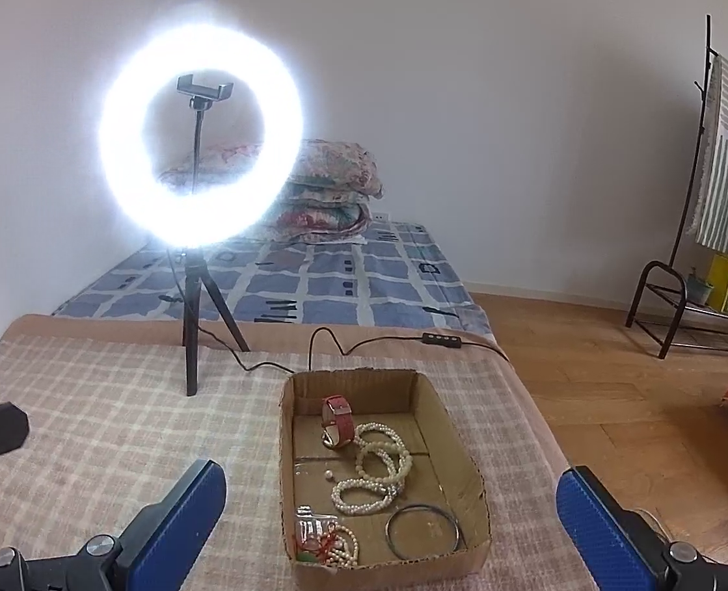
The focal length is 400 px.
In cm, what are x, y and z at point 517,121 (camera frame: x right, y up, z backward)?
(66.4, 79.5, -158.0)

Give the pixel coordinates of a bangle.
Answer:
(423, 530)

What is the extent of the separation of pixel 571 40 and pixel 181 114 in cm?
171.8

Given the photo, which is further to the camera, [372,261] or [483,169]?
[483,169]

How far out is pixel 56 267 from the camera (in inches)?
30.11

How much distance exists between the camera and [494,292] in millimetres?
1895

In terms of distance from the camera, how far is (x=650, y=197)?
1666mm

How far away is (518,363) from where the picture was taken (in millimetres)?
1315

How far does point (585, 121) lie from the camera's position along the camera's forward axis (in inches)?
61.09

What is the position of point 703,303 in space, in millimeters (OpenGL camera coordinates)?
(1645, 22, -1438)

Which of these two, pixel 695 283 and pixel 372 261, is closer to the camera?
pixel 372 261

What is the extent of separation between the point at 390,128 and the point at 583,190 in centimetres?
95.6

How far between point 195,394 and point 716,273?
2.241 metres

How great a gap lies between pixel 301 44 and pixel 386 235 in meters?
0.927

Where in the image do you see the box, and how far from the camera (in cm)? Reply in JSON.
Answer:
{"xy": [385, 570], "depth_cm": 24.3}

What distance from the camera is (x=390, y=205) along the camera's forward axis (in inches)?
68.50

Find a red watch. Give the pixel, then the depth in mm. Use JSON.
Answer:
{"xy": [337, 420], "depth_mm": 405}

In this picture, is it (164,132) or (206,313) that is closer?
(206,313)

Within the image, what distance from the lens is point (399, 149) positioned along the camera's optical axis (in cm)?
164.7

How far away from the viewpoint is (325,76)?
4.990ft
